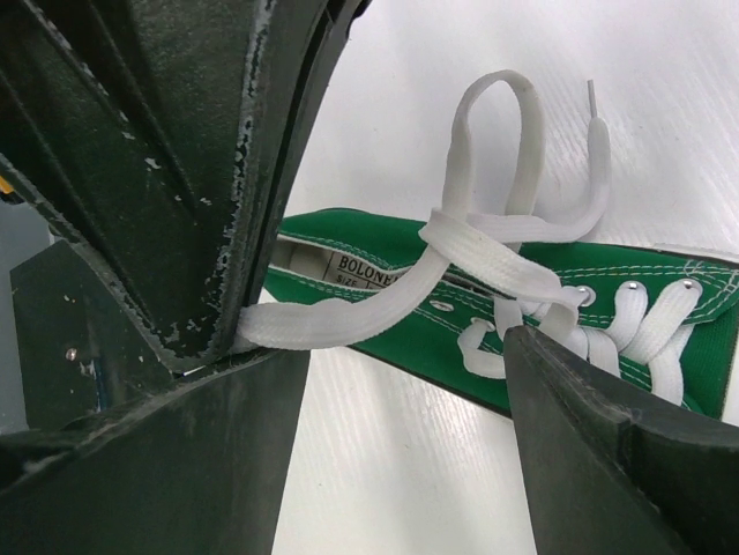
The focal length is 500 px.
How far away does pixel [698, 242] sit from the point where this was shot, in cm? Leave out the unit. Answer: 20
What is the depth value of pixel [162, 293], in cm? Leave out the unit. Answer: 10
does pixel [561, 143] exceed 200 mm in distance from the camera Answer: yes
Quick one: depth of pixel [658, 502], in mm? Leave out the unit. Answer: 55
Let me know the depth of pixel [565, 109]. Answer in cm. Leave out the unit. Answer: 24
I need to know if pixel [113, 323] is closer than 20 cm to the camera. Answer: no
